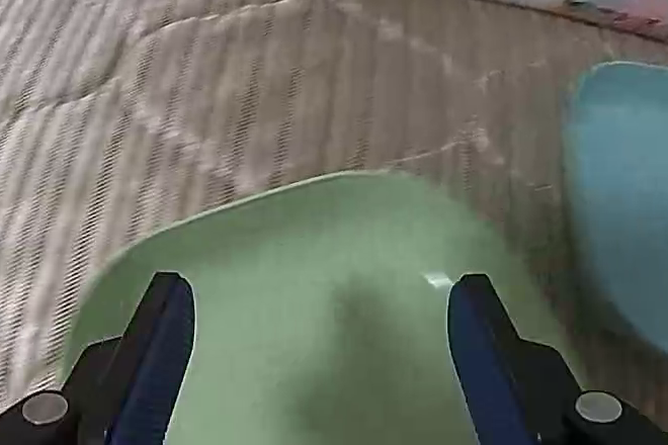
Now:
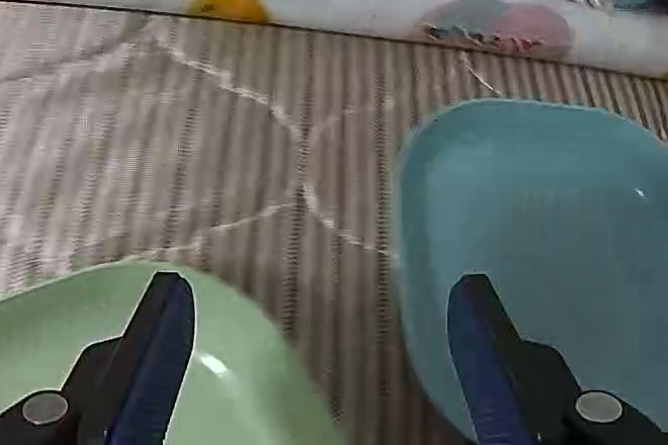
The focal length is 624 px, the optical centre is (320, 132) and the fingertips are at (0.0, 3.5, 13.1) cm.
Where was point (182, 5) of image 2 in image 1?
out of view
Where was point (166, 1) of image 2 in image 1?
out of view
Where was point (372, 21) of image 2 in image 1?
out of view
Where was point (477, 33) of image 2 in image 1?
[608, 9]
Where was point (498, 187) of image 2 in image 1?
[637, 141]
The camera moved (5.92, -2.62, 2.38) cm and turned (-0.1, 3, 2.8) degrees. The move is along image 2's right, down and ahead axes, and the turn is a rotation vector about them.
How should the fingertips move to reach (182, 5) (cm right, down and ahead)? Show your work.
Match in image 1: out of view, so can't triangulate
Estimated depth ≈ 27.3 cm
Right of the camera ≈ -6.2 cm
Down from the camera ≈ -5.7 cm
From the fingertips = (right, down, depth) - fingertips = (-6.2, -5.7, 27.3) - (0.0, 3.5, 13.1) = (-6.2, -9.2, 14.2) cm
If I closed now, would that point be between the fingertips? no
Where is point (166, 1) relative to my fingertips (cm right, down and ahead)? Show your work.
Match in image 1: out of view, so can't triangulate
Estimated depth ≈ 27.3 cm
Right of the camera ≈ -7.0 cm
Down from the camera ≈ -5.9 cm
From the fingertips = (right, down, depth) - fingertips = (-7.0, -5.9, 27.3) - (0.0, 3.5, 13.1) = (-7.0, -9.4, 14.2) cm
If I closed now, would that point be between the fingertips? no
